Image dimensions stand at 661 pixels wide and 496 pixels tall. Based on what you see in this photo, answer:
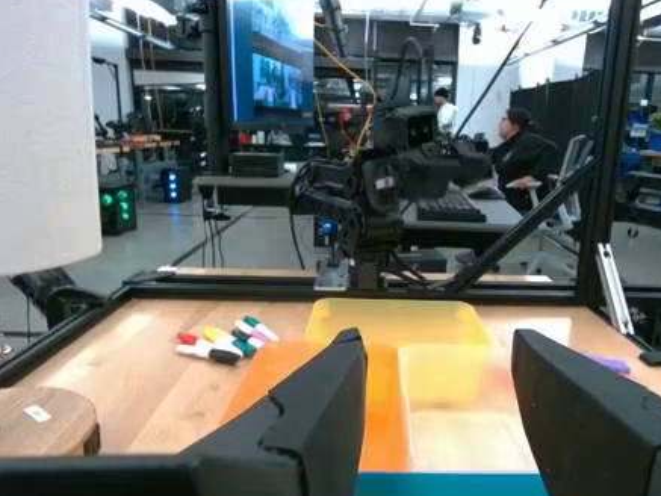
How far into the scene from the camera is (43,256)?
330mm

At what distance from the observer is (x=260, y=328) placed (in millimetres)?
657

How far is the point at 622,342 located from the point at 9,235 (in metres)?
0.675

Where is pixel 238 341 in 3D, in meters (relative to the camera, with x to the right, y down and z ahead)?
(-0.112, 0.116, 0.622)

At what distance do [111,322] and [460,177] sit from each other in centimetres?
50.0

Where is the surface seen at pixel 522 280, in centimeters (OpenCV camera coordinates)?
(35.1, 5.9, 85.8)

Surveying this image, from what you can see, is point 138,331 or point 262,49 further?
point 262,49

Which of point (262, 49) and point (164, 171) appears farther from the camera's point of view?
point (164, 171)

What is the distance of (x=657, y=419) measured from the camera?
59 millimetres

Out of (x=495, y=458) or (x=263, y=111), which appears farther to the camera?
(x=263, y=111)

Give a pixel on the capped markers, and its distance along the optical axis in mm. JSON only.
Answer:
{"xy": [227, 341], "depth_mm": 622}

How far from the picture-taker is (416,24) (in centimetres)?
504.6

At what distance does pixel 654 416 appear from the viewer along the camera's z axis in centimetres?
6.0

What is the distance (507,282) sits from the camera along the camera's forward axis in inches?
33.04

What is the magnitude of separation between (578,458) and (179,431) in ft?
1.422

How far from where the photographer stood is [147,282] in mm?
816

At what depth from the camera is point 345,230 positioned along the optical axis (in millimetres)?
770

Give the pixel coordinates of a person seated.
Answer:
(522, 148)

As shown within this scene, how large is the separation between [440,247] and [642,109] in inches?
201.14
